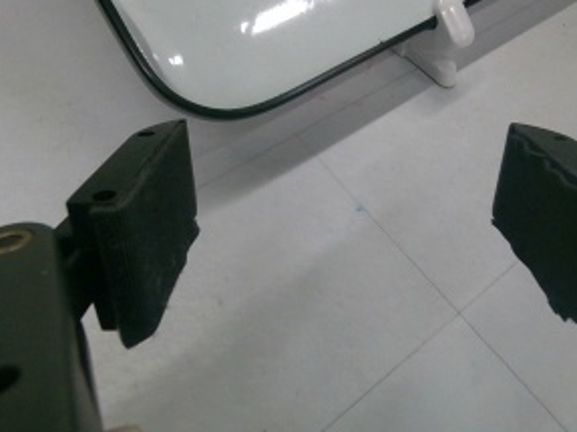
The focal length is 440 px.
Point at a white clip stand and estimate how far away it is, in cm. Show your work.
Position in the image: (431, 47)
Edge pixels: (422, 69), (465, 11)
Span in the image = sqrt((465 - 422)**2 + (69 - 11)**2) = 72 px
True span ~ 3.1 cm
Depth = focal length * true span / span in the image = 440 * 3.1 / 72 = 18.9 cm
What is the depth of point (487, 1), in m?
0.233
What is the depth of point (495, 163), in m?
0.177
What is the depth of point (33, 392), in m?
0.048
